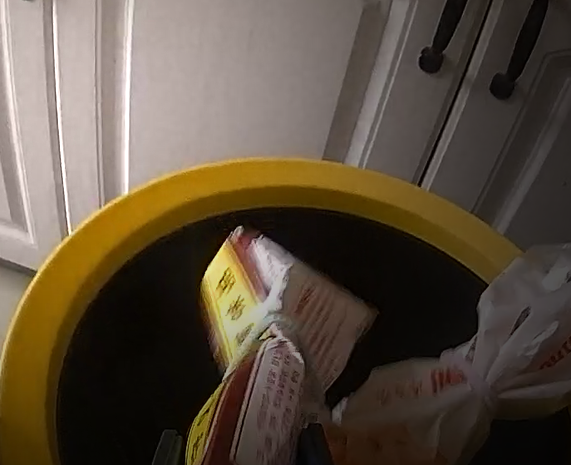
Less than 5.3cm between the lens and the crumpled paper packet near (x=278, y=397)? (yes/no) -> no
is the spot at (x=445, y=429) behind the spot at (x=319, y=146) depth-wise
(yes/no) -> no
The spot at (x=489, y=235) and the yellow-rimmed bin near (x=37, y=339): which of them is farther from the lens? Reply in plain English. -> Of the spot at (x=489, y=235) and the yellow-rimmed bin near (x=37, y=339), the camera is farther from the spot at (x=489, y=235).
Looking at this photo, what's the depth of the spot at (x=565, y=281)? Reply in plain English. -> The camera sees the spot at (x=565, y=281) at a depth of 17.4cm.
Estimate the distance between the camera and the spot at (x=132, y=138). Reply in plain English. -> The spot at (x=132, y=138) lies at roughly 52.7cm from the camera.
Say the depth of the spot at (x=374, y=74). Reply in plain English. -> In camera coordinates, the spot at (x=374, y=74) has a depth of 42.4cm.
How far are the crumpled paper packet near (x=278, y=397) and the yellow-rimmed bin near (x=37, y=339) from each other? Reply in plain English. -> The segment joining the crumpled paper packet near (x=278, y=397) and the yellow-rimmed bin near (x=37, y=339) has a length of 11.2cm.
